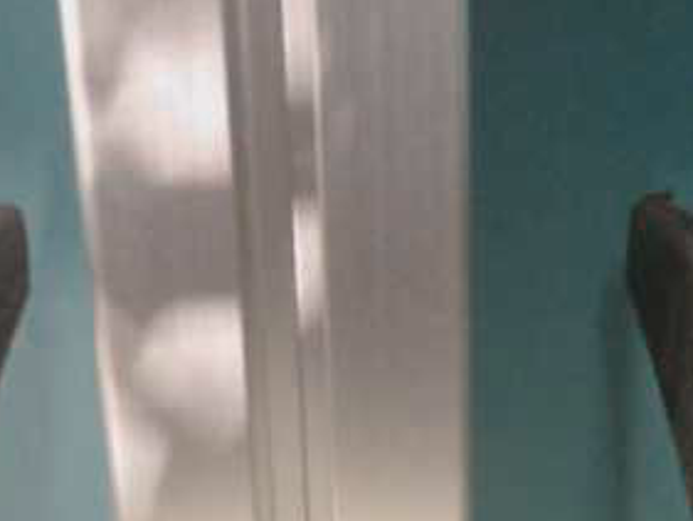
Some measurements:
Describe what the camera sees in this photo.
A shiny, silvery metal structure runs from the top of the photo to the bottom, with bright patches of reflected light on it. Plain teal surfaces lie on either side. Dark gripper fingers poke in at the left and right edges, and the whole picture is rather blurry.

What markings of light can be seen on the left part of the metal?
Blurry, bright reflected patches

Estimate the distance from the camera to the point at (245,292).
Roughly 12.4 centimetres from the viewpoint.

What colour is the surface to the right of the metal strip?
It is a dark teal.

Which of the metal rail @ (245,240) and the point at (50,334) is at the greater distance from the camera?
The point at (50,334), it's more distant.

